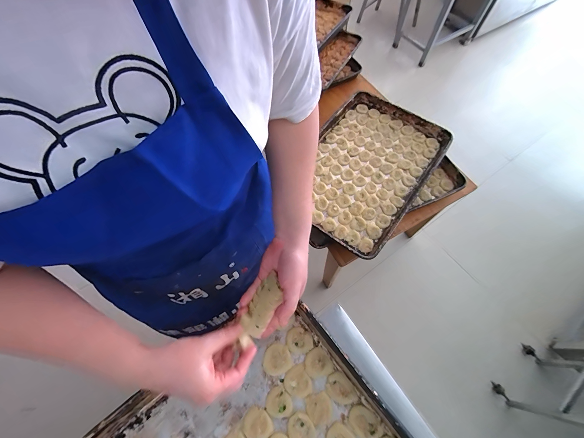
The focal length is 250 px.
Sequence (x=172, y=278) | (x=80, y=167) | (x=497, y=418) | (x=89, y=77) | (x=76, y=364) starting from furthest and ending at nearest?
(x=497, y=418), (x=172, y=278), (x=76, y=364), (x=80, y=167), (x=89, y=77)

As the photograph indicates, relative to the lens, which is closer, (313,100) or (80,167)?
(80,167)

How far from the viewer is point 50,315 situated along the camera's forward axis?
0.28 m

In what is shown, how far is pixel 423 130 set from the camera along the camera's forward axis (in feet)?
3.21

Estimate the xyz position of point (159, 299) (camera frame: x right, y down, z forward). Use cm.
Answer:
(-20.7, 12.6, 39.6)

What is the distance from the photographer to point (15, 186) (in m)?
0.15

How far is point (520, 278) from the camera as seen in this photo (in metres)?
1.35

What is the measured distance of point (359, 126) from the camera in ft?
3.23

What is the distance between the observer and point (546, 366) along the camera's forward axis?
1.08 metres

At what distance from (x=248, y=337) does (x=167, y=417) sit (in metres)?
0.20

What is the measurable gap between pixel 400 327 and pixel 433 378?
0.28 m

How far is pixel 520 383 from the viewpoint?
1.11m

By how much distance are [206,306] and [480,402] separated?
1403mm

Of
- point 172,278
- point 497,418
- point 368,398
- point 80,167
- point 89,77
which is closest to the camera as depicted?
point 89,77

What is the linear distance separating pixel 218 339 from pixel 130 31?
32.6 cm

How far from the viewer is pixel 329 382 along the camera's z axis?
411mm

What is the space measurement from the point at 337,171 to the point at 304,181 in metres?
0.57

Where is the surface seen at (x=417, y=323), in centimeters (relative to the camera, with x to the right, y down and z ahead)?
(72.0, 60.2, 145.2)

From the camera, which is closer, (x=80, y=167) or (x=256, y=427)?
(x=80, y=167)

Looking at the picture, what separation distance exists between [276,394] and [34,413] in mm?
1912

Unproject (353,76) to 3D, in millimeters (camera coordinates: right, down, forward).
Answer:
(293, -675, 1198)

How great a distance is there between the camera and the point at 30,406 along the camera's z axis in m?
1.44
